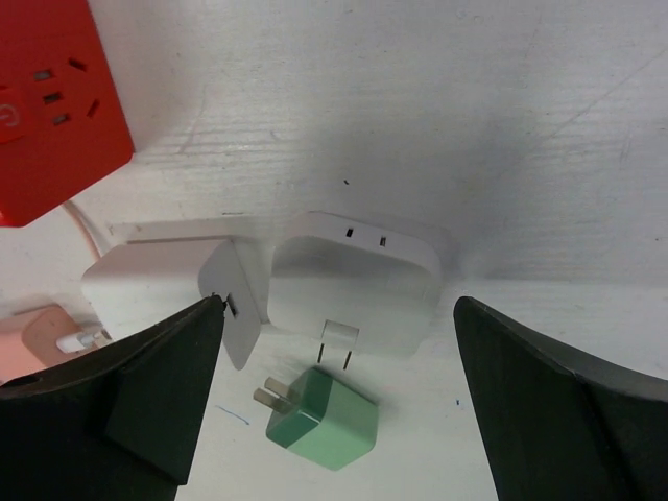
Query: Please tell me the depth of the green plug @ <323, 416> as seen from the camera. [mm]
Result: The depth is 191 millimeters.
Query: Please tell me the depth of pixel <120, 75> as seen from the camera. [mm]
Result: The depth is 141 millimeters.
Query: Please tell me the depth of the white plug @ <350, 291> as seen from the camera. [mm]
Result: The depth is 156 millimeters.
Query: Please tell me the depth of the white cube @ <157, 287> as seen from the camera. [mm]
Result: The depth is 154 millimeters.
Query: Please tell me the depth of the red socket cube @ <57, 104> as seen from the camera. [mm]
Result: The depth is 121 millimeters.
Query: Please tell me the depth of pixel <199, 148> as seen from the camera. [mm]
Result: The depth is 152 millimeters.
